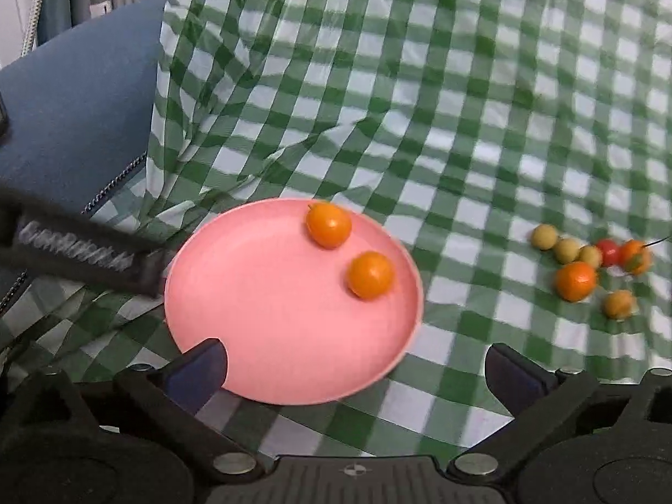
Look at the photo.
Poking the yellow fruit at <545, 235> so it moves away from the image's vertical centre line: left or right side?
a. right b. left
b
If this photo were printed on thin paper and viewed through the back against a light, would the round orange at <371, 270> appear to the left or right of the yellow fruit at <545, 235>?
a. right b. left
a
